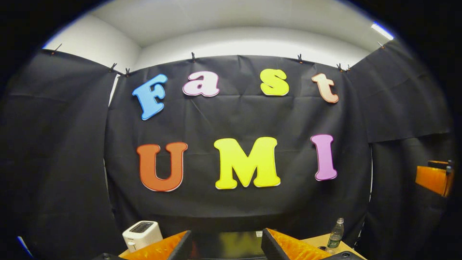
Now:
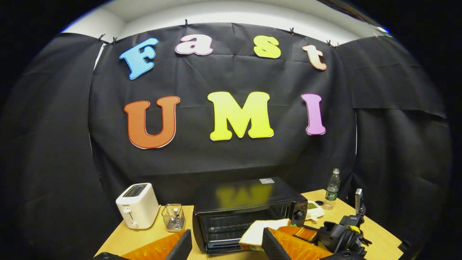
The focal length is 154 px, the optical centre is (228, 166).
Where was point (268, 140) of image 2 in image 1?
[274, 188]
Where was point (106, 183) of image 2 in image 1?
[119, 215]
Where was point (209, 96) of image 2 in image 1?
[216, 143]
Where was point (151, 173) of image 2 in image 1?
[159, 212]
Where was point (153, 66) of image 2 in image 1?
[163, 107]
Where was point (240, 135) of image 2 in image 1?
[245, 184]
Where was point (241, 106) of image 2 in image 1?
[247, 153]
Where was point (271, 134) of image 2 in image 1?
[278, 182]
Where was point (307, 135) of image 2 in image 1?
[316, 181]
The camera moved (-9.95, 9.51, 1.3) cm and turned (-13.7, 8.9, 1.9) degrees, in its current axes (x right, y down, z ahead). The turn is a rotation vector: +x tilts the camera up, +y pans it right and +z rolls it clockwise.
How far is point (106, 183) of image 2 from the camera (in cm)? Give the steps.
In image 1: (119, 215)
Lens distortion: too large to triangulate
Depth ≈ 74.0 cm
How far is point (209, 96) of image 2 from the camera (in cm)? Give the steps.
In image 1: (216, 143)
Lens distortion: too large to triangulate
Depth ≈ 75.0 cm
